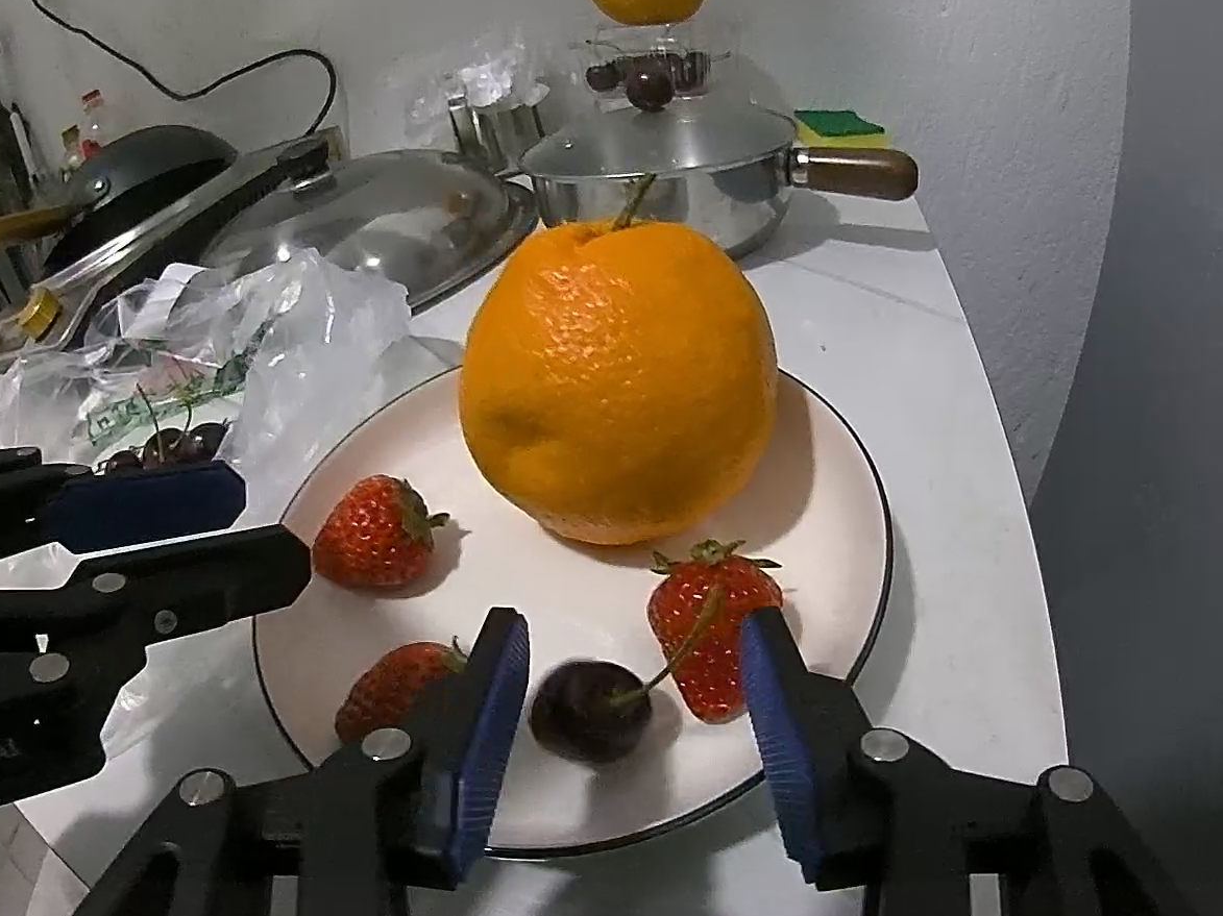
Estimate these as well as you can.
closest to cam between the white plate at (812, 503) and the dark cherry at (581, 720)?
the dark cherry
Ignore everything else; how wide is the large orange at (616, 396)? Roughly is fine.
approximately 8cm
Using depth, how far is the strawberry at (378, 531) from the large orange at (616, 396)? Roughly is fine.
approximately 9cm
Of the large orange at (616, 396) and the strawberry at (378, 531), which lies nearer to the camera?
the large orange
